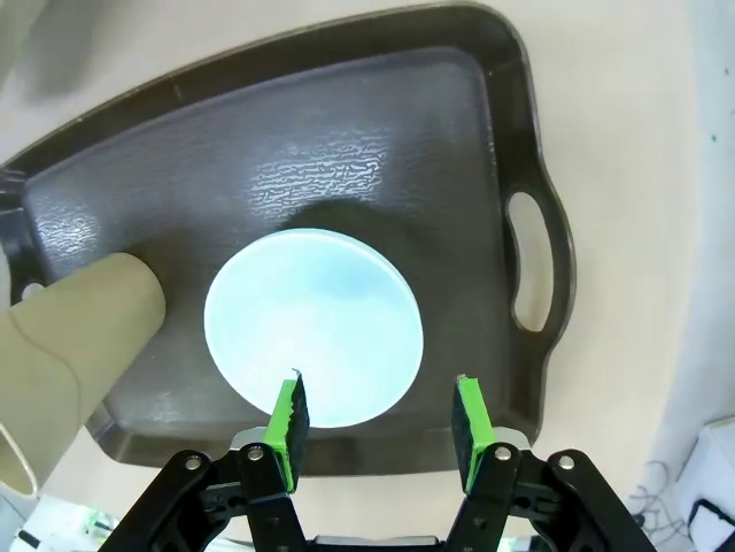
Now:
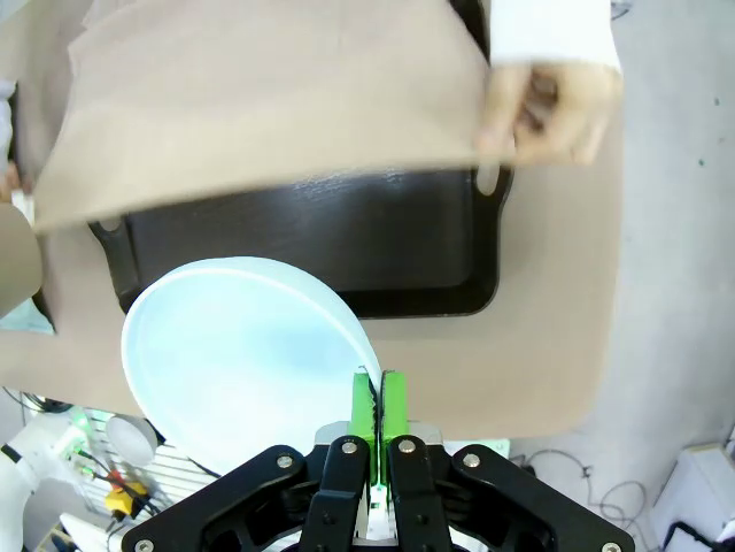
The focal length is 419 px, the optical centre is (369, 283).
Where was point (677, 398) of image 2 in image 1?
[696, 378]
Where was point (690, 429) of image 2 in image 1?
[710, 406]
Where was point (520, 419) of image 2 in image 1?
hidden
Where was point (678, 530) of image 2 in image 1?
[701, 508]
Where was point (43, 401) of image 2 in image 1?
hidden
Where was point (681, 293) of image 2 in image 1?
[698, 276]
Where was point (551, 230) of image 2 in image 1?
[605, 348]
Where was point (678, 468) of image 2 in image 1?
[699, 445]
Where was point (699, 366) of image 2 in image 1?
[718, 345]
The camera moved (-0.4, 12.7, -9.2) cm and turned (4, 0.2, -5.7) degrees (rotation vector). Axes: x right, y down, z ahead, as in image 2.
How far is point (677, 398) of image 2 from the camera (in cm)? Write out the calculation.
In image 1: (696, 378)
Lens distortion: too large to triangulate
Depth ~ 134.8 cm
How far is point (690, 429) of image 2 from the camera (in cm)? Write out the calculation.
In image 1: (710, 406)
Lens distortion: too large to triangulate
Depth ~ 138.8 cm
